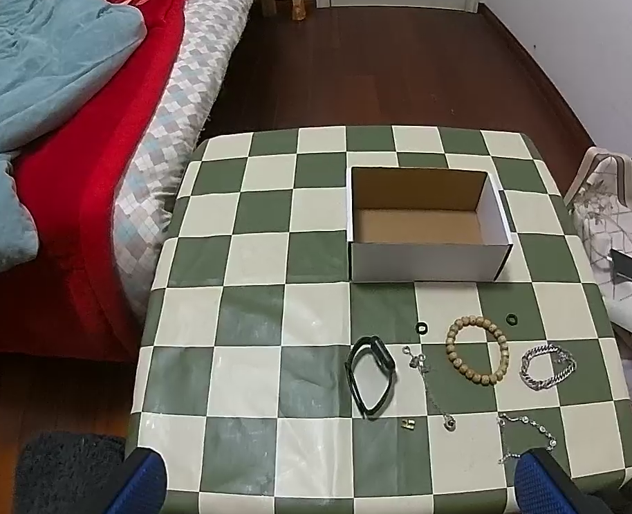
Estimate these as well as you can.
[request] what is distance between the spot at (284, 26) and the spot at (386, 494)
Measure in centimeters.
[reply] About 223.4 cm, straight-line.
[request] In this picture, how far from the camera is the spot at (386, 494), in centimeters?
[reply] Somewhere near 34.4 cm.
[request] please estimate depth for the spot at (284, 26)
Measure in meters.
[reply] The depth is 2.023 m.
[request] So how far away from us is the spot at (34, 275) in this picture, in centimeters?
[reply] Somewhere near 58.5 cm.
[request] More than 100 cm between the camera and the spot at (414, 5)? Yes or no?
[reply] Yes
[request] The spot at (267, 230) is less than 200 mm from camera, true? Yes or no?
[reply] No
